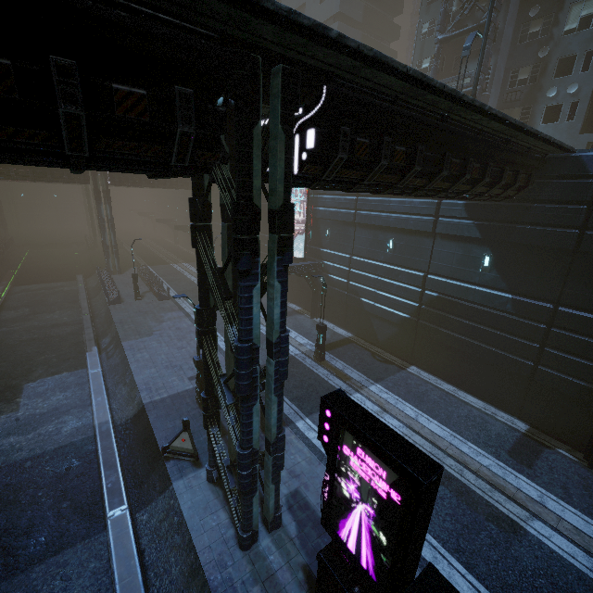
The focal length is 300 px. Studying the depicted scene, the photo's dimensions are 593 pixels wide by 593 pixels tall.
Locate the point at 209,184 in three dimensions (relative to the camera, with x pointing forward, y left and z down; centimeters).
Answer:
(680, 199, -256)

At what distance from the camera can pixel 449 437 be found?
13.2 meters

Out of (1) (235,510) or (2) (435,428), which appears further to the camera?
(2) (435,428)

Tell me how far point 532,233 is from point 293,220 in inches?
484

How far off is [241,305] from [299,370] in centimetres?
1237

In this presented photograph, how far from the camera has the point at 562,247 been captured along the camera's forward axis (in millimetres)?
12148

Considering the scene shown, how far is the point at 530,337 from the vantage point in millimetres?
13516

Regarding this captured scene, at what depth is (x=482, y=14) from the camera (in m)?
23.6

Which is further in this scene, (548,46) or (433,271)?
(548,46)

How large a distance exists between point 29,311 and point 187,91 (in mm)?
32340

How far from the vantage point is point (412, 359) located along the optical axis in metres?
19.0

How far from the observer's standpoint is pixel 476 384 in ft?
52.4

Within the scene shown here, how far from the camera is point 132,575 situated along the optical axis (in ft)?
27.1

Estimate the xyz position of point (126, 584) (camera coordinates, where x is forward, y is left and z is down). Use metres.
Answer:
(8.07, 4.63, 7.83)

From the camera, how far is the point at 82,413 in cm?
1507

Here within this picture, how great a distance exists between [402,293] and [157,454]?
608 inches

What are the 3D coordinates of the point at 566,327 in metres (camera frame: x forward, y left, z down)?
(12.44, -11.33, 1.30)

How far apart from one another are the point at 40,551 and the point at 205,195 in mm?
12163

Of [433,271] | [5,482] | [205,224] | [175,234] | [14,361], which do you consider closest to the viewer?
[205,224]

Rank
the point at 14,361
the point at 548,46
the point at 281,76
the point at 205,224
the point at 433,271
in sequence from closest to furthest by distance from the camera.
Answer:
the point at 281,76 → the point at 205,224 → the point at 433,271 → the point at 14,361 → the point at 548,46

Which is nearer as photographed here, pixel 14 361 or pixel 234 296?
pixel 234 296

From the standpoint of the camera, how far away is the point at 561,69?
2166 centimetres

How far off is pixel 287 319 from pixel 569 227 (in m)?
18.3
